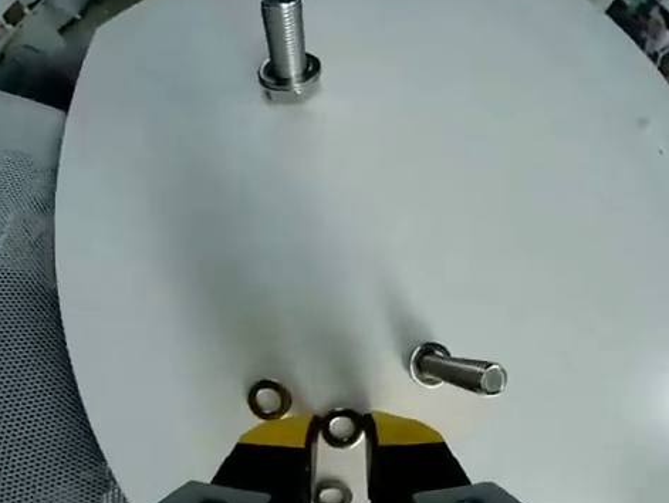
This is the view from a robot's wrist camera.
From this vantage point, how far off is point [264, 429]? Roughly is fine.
Roughly 8 cm

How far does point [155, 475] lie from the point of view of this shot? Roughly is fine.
Roughly 10 cm

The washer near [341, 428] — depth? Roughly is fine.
Roughly 11 cm

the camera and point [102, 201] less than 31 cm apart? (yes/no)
Yes

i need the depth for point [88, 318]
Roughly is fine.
Roughly 12 cm

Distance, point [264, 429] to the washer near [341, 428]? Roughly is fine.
Roughly 4 cm

